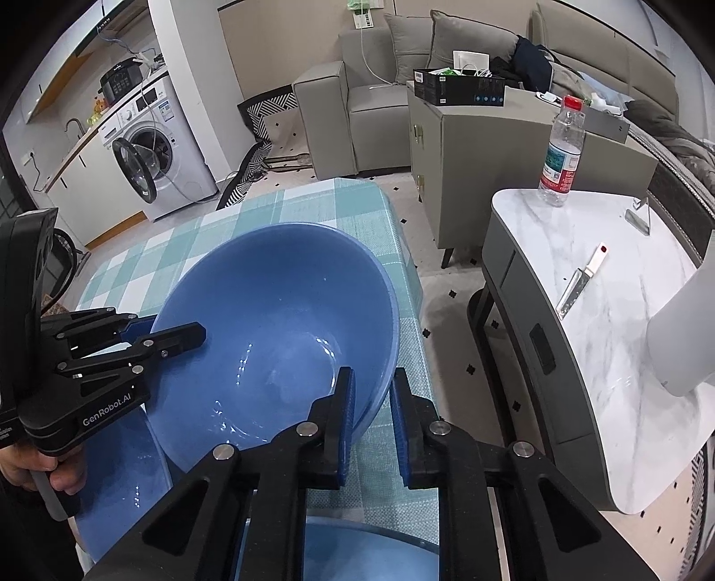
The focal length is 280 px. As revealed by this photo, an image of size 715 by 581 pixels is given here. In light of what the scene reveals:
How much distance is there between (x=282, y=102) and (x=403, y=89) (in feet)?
2.805

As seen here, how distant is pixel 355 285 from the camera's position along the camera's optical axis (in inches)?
6.63

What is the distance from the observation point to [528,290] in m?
0.381

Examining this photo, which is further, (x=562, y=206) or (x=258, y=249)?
(x=562, y=206)

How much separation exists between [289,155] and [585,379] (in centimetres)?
176.2

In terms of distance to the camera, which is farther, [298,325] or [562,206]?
[562,206]

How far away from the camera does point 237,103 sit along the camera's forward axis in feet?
3.989

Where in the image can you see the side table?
[626,322]

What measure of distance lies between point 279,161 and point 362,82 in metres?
0.697

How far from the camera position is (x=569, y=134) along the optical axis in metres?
0.308

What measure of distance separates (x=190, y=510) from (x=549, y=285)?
42.9 cm

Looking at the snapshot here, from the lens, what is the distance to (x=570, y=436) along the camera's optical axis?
0.893 ft

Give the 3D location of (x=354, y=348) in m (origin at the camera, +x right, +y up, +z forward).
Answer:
(-0.010, -0.025, 0.174)

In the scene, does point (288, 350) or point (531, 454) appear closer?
point (531, 454)

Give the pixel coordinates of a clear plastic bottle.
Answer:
[562, 152]

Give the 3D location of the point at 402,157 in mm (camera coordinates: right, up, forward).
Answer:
(141, 665, 1071)

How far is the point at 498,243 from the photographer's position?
1.499 feet

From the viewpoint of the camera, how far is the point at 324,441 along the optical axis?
0.248 feet

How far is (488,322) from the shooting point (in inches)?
27.71
